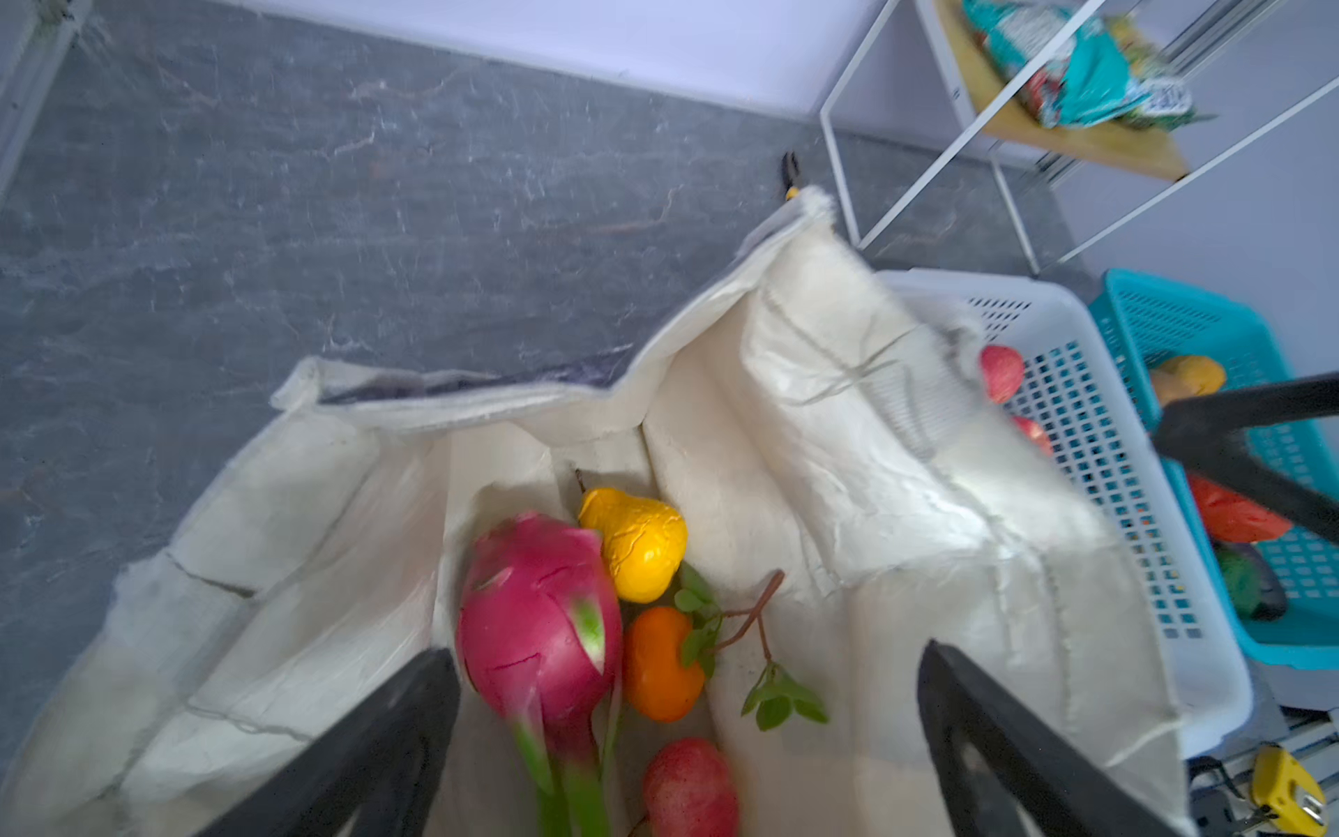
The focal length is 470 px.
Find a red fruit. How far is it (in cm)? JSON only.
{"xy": [690, 797], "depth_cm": 26.8}
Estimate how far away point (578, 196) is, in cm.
46.1
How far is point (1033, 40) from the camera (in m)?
0.407
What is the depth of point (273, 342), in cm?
34.1
